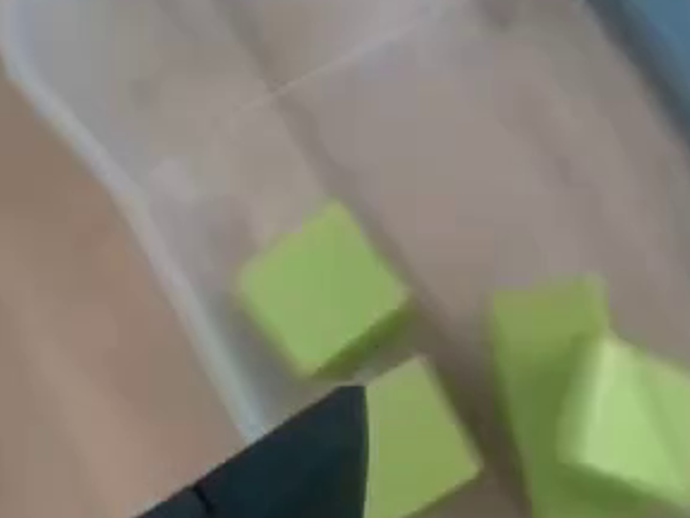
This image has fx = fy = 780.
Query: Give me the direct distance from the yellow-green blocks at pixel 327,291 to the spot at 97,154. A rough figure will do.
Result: 88 mm.
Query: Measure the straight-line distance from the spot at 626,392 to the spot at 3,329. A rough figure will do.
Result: 162 mm.
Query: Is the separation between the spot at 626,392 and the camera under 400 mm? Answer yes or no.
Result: Yes.
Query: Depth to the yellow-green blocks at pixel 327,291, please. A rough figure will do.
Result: 180 mm.
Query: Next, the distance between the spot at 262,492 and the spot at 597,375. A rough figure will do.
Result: 121 mm.
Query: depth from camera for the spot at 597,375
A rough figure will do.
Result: 176 mm.
